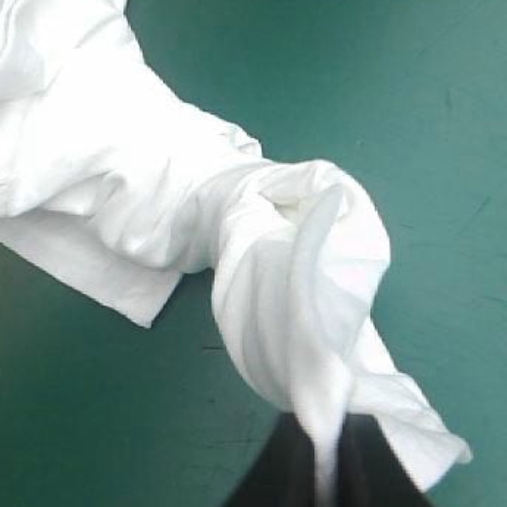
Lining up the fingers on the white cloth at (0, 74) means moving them 11 cm to the left and 5 cm up.
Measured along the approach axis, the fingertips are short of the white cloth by 14 cm.
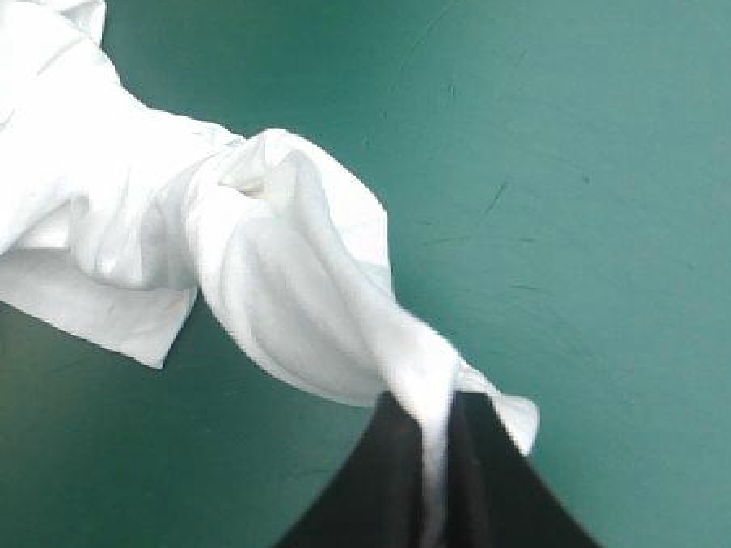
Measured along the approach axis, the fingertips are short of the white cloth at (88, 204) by 16 cm.
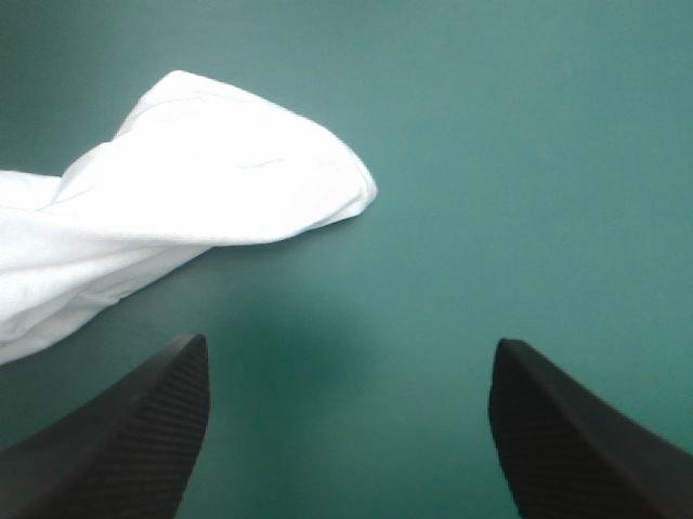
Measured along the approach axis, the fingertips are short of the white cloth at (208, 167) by 12 cm.
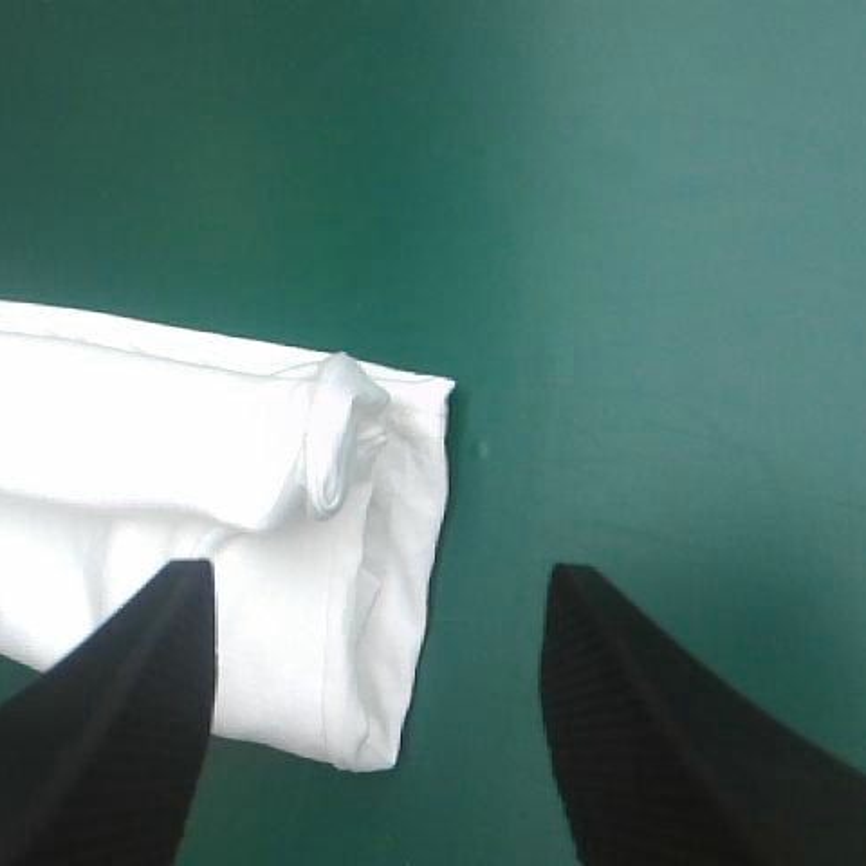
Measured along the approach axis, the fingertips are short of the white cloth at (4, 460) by 22 cm.
